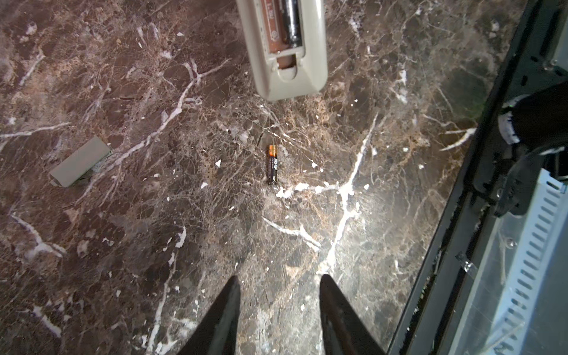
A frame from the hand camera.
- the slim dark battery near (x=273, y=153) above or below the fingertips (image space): above
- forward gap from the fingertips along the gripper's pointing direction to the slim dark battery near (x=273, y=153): 15.0 cm
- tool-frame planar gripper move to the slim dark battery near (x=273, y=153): left by 0.3 cm, up by 0.3 cm
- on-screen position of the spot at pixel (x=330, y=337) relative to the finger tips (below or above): below
